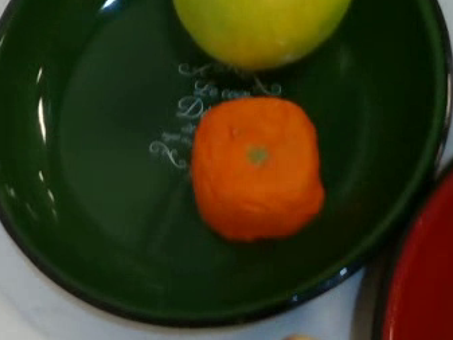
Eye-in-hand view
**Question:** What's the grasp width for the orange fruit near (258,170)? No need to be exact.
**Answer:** ~6 centimetres

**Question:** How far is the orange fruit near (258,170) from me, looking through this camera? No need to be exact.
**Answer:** ~35 centimetres

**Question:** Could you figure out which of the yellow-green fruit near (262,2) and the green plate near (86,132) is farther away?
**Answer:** the green plate

